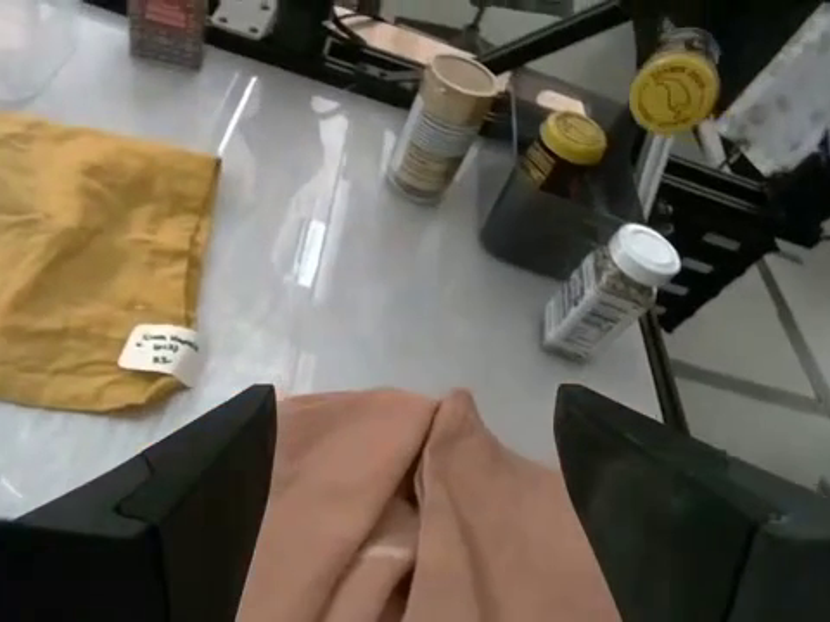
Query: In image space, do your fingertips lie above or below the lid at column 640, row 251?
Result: In the picture, the fingertips are below the lid at column 640, row 251.
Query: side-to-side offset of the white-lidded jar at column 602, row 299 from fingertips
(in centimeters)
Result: Maybe 14.6 cm to the right.
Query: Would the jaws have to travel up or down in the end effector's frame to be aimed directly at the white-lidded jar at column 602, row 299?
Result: It's down in the gripper's frame.
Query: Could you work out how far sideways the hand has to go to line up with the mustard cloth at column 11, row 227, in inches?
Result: Around 9.1 in to the left.
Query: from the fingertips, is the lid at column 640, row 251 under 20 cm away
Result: No.
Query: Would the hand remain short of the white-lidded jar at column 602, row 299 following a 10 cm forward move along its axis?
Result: Yes.
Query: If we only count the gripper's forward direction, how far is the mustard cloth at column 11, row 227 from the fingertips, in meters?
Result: About 0.242 m along the axis.
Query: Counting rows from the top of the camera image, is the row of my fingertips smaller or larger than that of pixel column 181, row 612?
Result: The row number is smaller for the fingertips.
